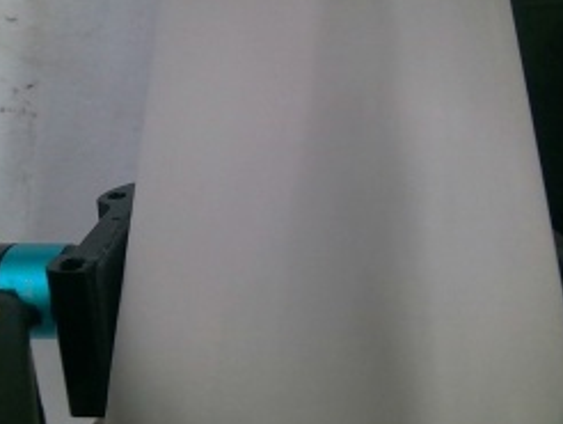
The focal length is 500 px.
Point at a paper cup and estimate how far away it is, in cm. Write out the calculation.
Pixel: (342, 221)
Edge pixels: (133, 210), (545, 210)
Size in the image = 545 - 133 = 412 px
Physical size ~ 5.8 cm
Distance = focal length * physical size / size in the image = 500 * 5.8 / 412 = 7.0 cm
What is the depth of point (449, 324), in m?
0.062
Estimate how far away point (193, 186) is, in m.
0.068
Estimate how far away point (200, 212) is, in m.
0.067
